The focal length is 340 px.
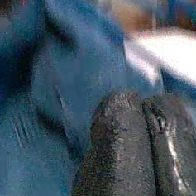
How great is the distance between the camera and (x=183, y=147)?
0.066 meters

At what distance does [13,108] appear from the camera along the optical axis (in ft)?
0.888

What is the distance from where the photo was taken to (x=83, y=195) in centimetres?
6.0

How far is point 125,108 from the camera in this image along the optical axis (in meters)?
0.076

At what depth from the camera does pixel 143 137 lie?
70 mm

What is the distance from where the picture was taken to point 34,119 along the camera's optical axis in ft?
0.817

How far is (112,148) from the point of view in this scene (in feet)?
0.212

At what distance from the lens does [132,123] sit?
0.072m

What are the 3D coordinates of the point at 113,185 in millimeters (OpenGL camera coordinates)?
(3, -15, -58)

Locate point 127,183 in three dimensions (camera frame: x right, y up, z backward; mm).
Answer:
(5, -15, -59)

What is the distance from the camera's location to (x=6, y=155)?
0.221 m
